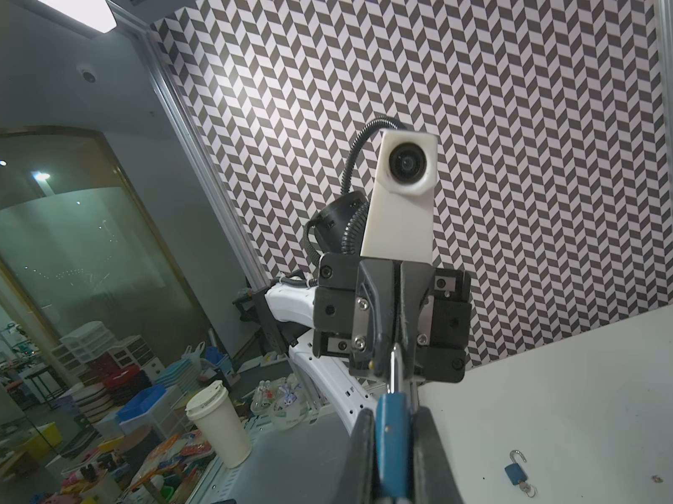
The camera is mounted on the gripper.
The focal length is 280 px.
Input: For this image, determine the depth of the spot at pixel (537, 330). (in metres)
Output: 0.637
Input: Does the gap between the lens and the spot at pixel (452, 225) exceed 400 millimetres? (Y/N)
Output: Y.
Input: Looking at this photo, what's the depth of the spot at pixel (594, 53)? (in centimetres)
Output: 49.5
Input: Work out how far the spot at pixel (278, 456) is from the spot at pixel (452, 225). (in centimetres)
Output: 65.6
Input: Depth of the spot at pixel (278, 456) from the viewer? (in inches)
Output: 26.4
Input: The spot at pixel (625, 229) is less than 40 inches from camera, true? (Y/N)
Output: Y.
